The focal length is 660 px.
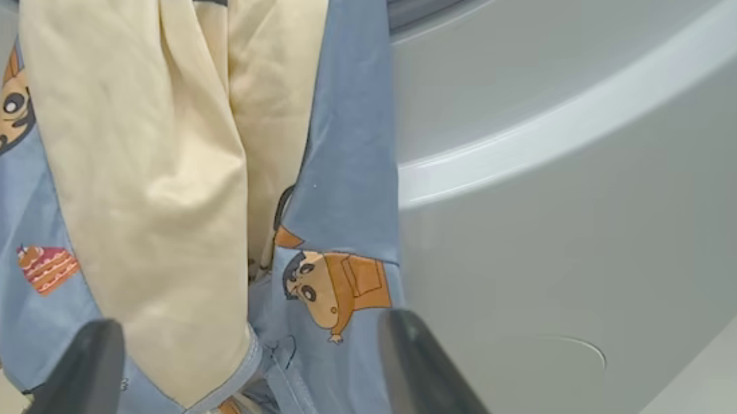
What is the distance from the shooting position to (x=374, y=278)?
272 mm

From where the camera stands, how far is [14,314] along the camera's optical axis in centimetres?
21.3

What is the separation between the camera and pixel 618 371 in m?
0.43

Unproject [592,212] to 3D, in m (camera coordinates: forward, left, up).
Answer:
(0.316, -0.097, -0.004)

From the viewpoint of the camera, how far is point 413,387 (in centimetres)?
8.8

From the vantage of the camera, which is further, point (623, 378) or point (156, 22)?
point (623, 378)

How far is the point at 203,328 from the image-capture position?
0.796ft

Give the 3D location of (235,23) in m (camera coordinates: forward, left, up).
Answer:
(0.230, 0.047, 0.064)

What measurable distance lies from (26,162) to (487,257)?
0.21 meters

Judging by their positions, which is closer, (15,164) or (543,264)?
(15,164)

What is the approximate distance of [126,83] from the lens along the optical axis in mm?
218

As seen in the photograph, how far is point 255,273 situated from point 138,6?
0.11 m

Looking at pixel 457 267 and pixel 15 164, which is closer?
pixel 15 164

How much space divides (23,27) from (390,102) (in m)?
0.14

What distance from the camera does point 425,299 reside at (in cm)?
34.7

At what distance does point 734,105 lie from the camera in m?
0.28

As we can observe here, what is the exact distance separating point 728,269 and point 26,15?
34.4cm

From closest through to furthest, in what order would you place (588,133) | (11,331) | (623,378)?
1. (11,331)
2. (588,133)
3. (623,378)

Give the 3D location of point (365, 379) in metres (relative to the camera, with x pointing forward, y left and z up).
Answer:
(0.291, 0.002, -0.077)

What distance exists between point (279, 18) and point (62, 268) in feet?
0.39

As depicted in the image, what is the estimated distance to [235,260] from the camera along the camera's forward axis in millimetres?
241

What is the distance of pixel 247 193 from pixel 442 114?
3.78 inches

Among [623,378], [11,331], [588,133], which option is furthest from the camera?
[623,378]
